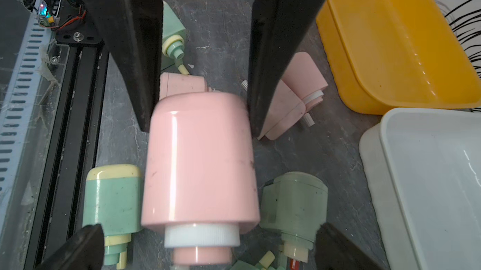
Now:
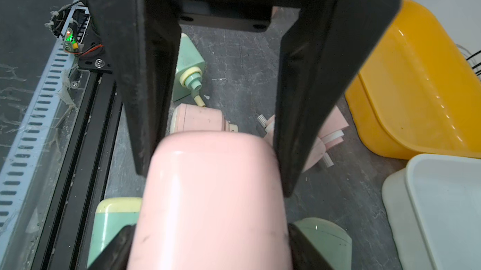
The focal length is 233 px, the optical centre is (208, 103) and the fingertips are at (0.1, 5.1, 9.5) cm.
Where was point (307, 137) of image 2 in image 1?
[267, 91]
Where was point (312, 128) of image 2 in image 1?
[271, 83]
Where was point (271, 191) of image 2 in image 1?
[241, 133]
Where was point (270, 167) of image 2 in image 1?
[241, 116]
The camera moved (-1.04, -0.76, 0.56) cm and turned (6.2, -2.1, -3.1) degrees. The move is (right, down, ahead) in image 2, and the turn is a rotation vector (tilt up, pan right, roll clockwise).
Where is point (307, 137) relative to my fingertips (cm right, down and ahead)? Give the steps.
Match in image 1: (267, 91)
Lens distortion: small
With the camera's turn undone = (267, 91) rotated by (-6.2, 2.1, 3.1) degrees = (276, 120)
Disparity in x = 276 - 307 = -31 px
Pixels from centre = 276 - 208 = 68 px
Depth = (focal length * move right - pixels from centre * move ahead) / disparity = (233 * (-1.04) - 68 * 0.56) / (-31) = (-242.32 - 38.08) / (-31) = -280.4 / (-31) = 9.0 cm
Right of the camera = (x - centre x) * depth / focal length = (307 - 208) * 9.0 / 233 = 3.8 cm
Down from the camera = (y - centre y) * depth / focal length = (137 - 103) * 9.0 / 233 = 1.3 cm
Offset = (right, down, depth) - fingertips = (3.8, 1.3, 9.0) - (0.1, 5.1, 9.5) = (3.7, -3.8, -0.5) cm
Between the fingers? no
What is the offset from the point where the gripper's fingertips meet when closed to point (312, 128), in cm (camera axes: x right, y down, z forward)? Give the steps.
Match in image 1: (271, 83)
Lens distortion: small
With the camera's turn undone = (271, 83) rotated by (-6.2, 2.1, 3.1) degrees = (280, 112)
Disparity in x = 280 - 312 = -32 px
Pixels from centre = 280 - 208 = 72 px
Depth = (focal length * move right - pixels from centre * move ahead) / disparity = (233 * (-1.04) - 72 * 0.56) / (-32) = (-242.32 - 40.32) / (-32) = -282.64 / (-32) = 8.8 cm
Right of the camera = (x - centre x) * depth / focal length = (312 - 208) * 8.8 / 233 = 3.9 cm
Down from the camera = (y - centre y) * depth / focal length = (128 - 103) * 8.8 / 233 = 0.9 cm
Offset = (right, down, depth) - fingertips = (3.9, 0.9, 8.8) - (0.1, 5.1, 9.5) = (3.8, -4.2, -0.7) cm
Between the fingers? no
